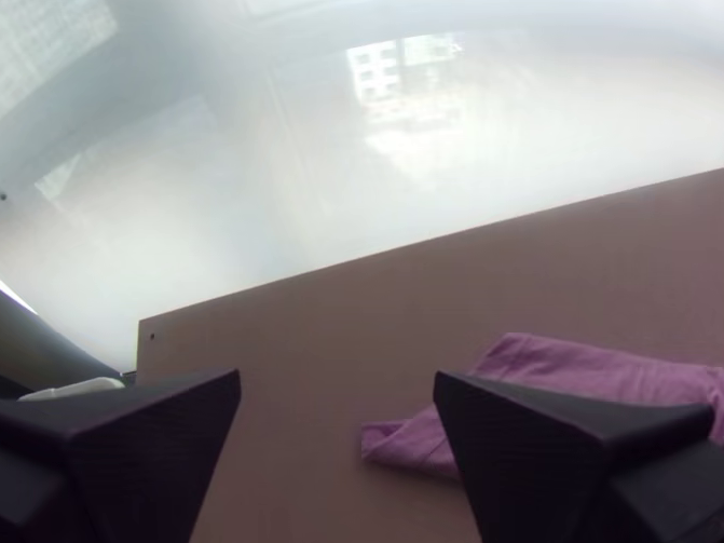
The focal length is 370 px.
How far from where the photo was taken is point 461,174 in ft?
1.683

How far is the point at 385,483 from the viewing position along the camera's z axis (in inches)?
10.66

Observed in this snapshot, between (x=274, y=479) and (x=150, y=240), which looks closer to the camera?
(x=274, y=479)

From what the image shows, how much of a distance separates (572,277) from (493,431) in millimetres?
326

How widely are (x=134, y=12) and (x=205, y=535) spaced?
51.9cm

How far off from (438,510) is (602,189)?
1.926 ft

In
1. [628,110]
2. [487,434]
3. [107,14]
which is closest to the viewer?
[487,434]

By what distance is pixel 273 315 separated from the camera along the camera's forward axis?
373 millimetres

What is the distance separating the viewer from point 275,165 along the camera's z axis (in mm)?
454

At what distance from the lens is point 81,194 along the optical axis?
394 mm

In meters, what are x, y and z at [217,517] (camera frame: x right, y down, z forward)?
(-0.128, 0.224, 0.266)

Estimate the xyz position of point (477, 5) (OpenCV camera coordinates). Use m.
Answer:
(0.139, -0.307, 0.336)

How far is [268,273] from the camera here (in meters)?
0.595

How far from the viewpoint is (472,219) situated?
0.584m

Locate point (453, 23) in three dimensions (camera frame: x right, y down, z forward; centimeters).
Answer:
(11.1, -28.7, 35.2)

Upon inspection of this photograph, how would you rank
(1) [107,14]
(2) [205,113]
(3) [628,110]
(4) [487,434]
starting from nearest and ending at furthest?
(4) [487,434], (1) [107,14], (2) [205,113], (3) [628,110]

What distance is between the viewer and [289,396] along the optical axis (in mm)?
324

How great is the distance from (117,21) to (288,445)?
456mm

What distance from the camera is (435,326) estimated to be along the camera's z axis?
340 millimetres

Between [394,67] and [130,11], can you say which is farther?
[394,67]

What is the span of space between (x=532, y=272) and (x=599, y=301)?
7.9cm

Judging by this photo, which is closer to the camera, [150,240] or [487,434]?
[487,434]

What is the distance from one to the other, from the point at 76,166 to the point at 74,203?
0.065 metres
